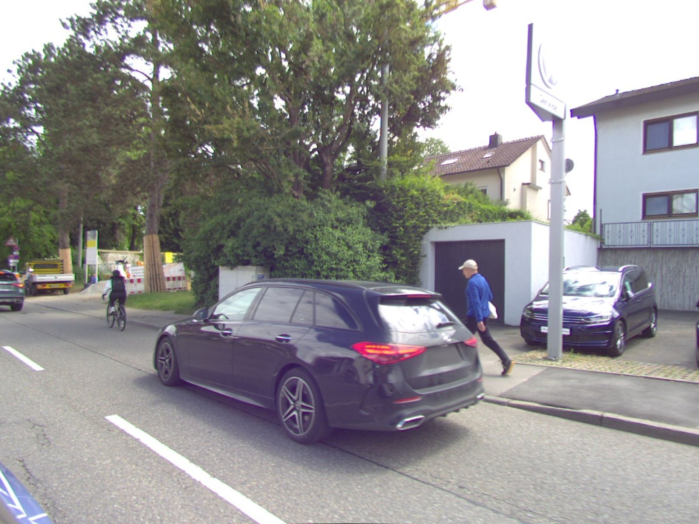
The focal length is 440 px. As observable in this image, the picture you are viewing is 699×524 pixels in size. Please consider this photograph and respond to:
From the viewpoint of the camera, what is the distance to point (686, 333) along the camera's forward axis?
9591mm

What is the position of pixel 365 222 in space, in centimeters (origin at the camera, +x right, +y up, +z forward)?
(48, 118, 1325)

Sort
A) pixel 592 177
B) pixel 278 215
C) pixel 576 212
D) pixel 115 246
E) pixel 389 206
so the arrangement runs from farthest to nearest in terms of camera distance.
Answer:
1. pixel 576 212
2. pixel 115 246
3. pixel 592 177
4. pixel 389 206
5. pixel 278 215

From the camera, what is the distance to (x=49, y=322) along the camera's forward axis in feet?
43.1

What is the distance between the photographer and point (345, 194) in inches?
567

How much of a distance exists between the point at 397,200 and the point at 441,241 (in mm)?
2033

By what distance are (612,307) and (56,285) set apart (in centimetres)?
3173

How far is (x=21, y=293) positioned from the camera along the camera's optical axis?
56.5 feet

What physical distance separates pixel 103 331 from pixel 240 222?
438 centimetres

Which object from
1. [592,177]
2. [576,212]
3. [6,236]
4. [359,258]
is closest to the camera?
[359,258]

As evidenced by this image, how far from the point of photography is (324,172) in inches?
563

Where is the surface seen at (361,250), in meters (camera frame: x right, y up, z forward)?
(0.36, 0.31, 12.45)

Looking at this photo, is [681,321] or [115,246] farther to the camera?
[115,246]

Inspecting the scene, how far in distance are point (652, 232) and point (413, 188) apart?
1041cm

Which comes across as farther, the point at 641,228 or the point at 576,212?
the point at 576,212

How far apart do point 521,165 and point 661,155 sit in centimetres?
1081

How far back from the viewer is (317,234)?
38.4 ft

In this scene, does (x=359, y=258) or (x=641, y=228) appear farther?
(x=641, y=228)

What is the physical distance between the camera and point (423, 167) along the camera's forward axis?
16.0 m

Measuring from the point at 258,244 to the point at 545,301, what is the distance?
7.35m

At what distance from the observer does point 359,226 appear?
12514mm

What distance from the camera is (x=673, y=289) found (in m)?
15.1

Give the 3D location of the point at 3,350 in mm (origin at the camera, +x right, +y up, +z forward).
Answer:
(-6119, -1531, 7713)
